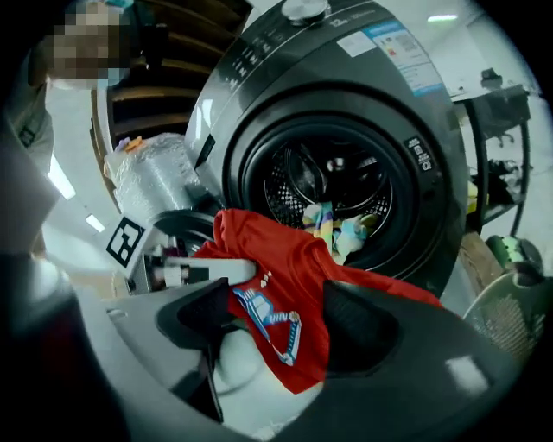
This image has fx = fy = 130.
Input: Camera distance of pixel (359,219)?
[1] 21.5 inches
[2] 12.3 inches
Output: [2]
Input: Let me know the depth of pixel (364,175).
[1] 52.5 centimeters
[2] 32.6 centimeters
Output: [1]
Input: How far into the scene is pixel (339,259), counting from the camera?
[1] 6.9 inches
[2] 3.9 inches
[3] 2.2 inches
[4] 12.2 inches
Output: [4]
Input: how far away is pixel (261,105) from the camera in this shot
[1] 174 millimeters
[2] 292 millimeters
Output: [1]
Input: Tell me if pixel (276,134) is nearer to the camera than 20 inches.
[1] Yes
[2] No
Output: [1]
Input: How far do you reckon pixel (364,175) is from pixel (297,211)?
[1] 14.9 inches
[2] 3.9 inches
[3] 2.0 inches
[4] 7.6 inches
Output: [1]
